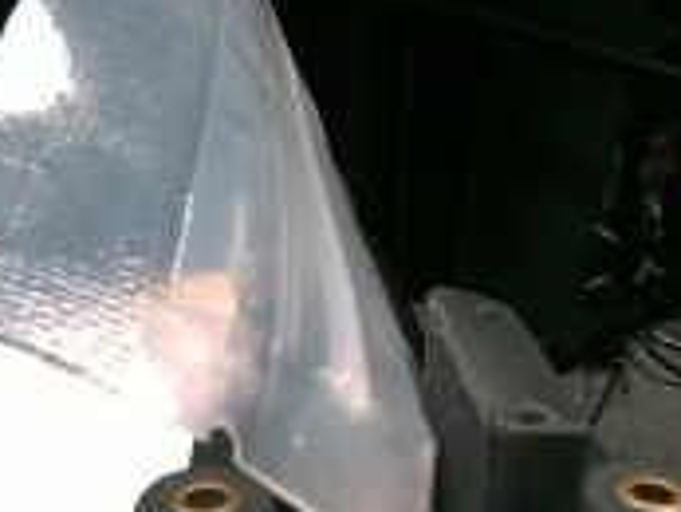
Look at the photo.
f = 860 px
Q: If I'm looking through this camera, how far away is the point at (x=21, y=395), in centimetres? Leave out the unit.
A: 55.7
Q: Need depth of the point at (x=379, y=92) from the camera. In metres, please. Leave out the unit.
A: 1.557
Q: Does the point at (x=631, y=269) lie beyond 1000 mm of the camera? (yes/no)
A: yes
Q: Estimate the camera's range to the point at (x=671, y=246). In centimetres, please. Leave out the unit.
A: 199.3
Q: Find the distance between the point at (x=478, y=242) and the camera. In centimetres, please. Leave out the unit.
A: 178.3
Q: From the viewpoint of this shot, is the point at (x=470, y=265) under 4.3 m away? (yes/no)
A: yes
